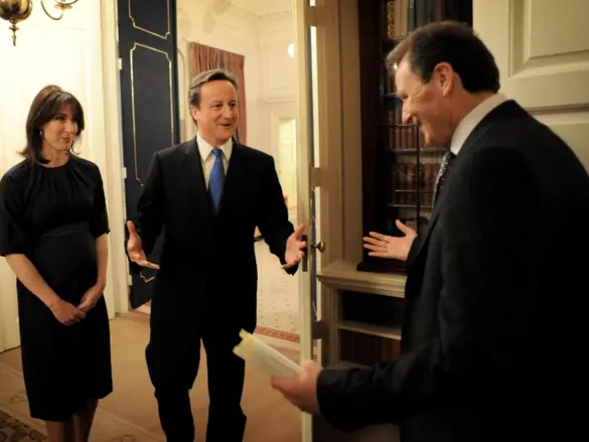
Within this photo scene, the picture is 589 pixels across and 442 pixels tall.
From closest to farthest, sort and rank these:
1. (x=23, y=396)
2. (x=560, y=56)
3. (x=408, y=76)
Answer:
(x=408, y=76)
(x=560, y=56)
(x=23, y=396)

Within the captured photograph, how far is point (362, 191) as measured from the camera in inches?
101

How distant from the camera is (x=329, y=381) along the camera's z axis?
88 cm

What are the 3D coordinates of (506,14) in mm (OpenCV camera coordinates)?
(668, -649, 1676)

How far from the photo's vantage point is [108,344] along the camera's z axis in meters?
2.08

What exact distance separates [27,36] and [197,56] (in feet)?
10.2

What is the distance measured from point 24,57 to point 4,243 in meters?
2.19

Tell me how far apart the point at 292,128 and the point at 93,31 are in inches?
174

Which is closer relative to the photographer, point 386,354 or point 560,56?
point 560,56

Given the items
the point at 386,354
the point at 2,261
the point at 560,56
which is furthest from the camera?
the point at 2,261

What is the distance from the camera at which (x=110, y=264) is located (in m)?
4.22

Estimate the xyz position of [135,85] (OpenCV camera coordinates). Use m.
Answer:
(-1.30, -1.11, 4.32)

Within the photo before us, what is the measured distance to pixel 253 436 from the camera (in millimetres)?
2483

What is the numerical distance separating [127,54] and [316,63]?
100 inches

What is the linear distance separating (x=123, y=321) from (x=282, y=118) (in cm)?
461

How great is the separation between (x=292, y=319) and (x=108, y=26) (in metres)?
2.69

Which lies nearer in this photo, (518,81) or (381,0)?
(518,81)

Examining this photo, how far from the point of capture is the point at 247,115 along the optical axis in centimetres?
777

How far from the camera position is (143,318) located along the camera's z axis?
423cm

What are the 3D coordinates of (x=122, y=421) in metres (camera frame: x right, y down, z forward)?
(-0.86, 1.00, 2.64)

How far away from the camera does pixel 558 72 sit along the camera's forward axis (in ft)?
5.29

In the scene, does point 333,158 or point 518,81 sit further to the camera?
point 333,158

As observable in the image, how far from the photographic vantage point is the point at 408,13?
2454 millimetres
